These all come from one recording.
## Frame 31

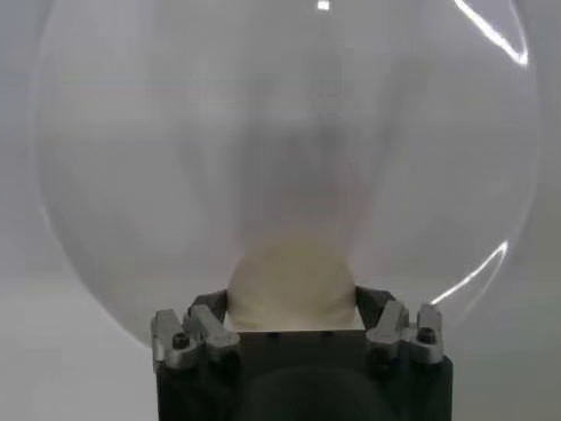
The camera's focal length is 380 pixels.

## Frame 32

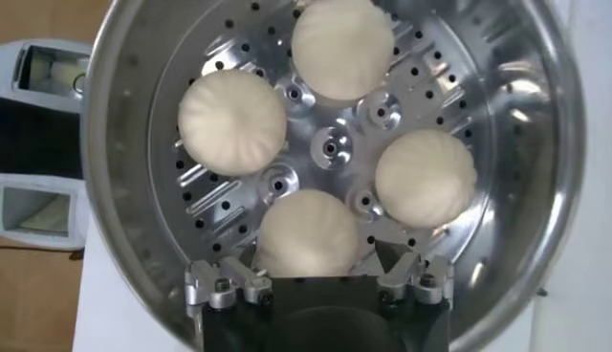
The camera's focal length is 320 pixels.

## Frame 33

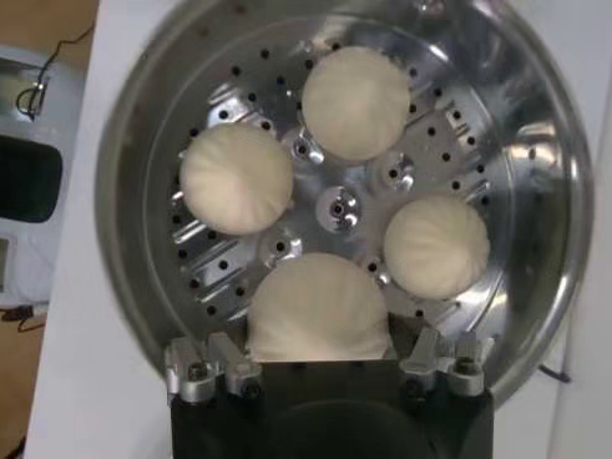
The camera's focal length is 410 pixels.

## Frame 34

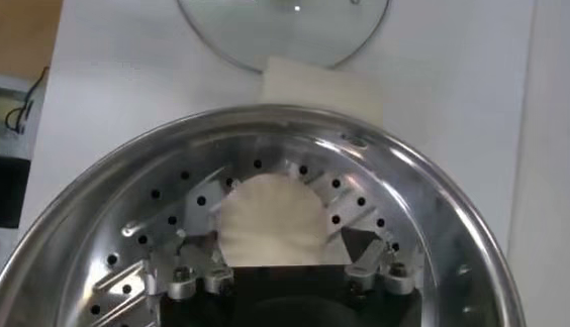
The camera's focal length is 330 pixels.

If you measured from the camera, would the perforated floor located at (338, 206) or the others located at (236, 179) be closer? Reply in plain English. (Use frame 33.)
The others.
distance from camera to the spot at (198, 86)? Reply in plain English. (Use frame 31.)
24.4 centimeters.
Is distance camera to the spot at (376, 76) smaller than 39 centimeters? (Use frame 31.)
Yes.
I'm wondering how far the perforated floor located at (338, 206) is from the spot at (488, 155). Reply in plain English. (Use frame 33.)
Close to 11.9 centimeters.
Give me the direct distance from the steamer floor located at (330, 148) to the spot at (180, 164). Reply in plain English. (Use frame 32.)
11.9 centimeters
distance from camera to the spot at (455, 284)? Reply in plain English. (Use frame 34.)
I'd estimate 22.8 centimeters.
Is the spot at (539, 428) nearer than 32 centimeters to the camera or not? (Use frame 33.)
No.
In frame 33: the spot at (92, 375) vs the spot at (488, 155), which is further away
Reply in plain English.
The spot at (92, 375), I'd say.
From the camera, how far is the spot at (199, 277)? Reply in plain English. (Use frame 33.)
Roughly 30.0 centimeters from the viewpoint.
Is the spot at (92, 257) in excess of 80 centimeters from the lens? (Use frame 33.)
No.
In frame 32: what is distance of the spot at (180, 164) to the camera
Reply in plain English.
Looks like 24.7 centimeters.
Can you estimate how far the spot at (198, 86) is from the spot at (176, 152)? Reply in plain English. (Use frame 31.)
Somewhere around 4.5 centimeters.
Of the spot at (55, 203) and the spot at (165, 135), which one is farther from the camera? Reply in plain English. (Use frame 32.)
The spot at (55, 203), by depth.
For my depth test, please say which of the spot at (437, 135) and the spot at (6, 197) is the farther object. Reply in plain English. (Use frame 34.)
The spot at (6, 197), it's more distant.
